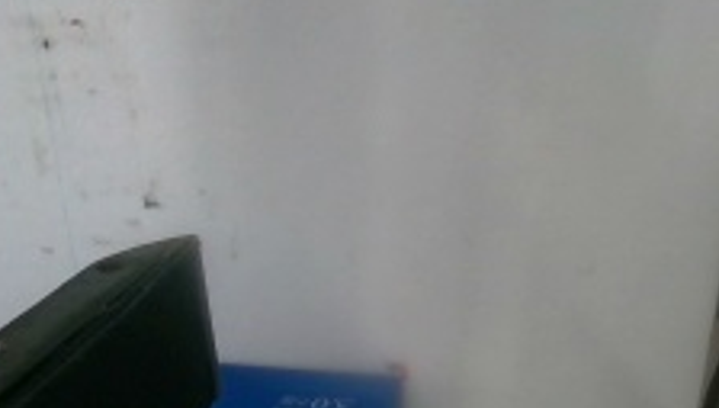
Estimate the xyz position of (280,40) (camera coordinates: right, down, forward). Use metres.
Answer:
(-0.030, -0.066, 0.296)

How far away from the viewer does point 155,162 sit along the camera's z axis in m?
0.324

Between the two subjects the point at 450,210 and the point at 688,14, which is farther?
the point at 450,210

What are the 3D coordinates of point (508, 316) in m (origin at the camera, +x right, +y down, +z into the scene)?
(0.069, 0.052, 0.314)

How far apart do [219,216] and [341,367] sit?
0.298ft

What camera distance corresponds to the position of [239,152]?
1.033 ft

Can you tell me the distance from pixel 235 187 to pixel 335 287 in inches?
2.46

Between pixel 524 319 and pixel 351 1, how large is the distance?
15.7 cm

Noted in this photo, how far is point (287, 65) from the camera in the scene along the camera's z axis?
0.981 ft

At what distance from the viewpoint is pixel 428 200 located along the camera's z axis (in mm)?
304

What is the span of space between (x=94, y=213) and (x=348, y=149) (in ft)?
0.398

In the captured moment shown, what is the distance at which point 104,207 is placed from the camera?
1.105 feet

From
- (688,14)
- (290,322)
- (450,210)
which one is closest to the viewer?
(688,14)

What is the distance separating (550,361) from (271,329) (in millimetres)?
133

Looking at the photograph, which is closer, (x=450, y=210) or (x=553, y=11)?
(x=553, y=11)

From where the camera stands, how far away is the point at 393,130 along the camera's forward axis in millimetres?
298

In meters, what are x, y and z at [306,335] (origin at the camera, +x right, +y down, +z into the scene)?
(-0.024, 0.063, 0.337)

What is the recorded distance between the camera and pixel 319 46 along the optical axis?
0.294 meters

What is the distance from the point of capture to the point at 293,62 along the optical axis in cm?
29.8

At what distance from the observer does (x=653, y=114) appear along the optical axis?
273mm

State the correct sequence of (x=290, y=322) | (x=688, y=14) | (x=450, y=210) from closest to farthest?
(x=688, y=14) < (x=450, y=210) < (x=290, y=322)

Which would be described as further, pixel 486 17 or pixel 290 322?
pixel 290 322

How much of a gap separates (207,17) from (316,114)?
57 millimetres
